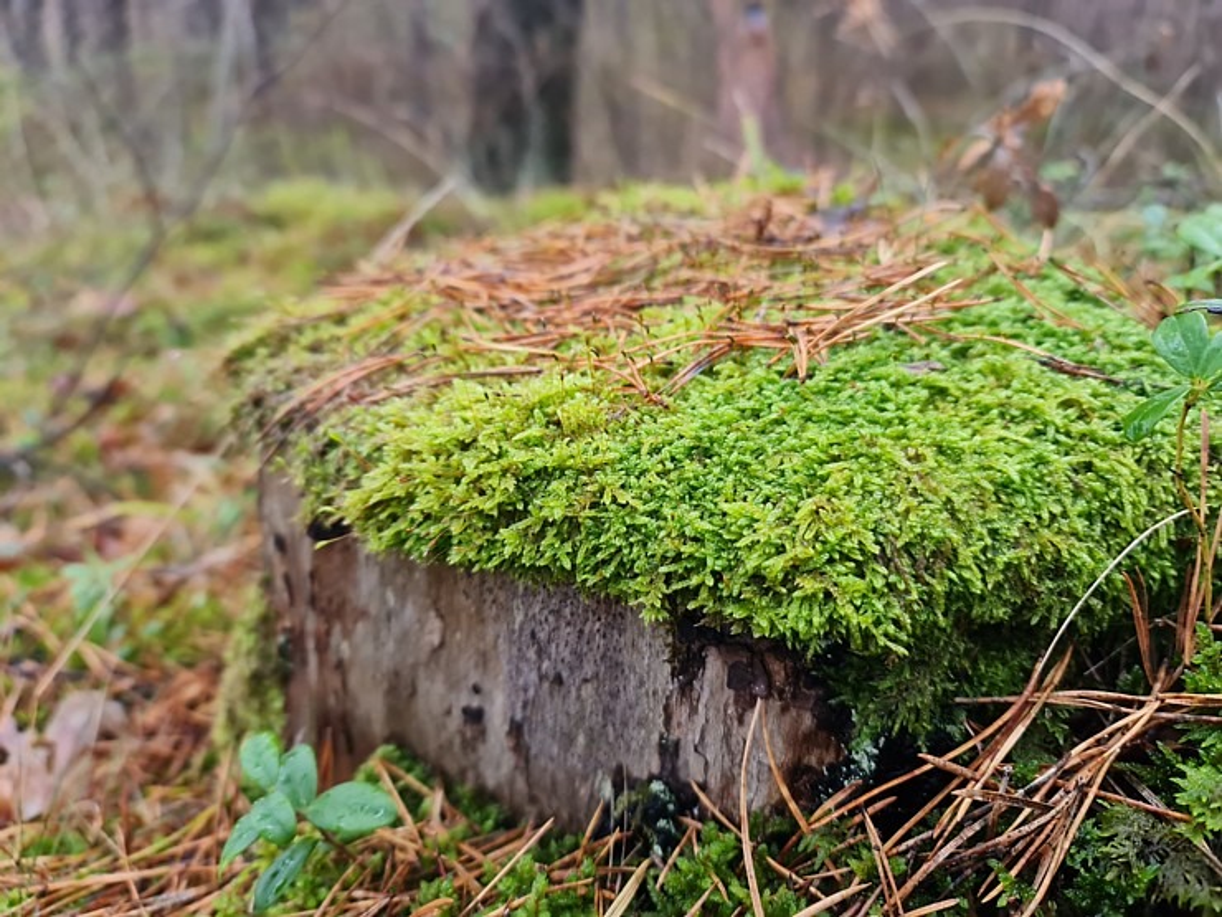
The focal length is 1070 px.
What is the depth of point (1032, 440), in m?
0.32
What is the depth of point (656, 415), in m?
0.33
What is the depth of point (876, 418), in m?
0.33
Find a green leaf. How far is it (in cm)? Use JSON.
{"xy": [352, 810], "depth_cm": 32.6}
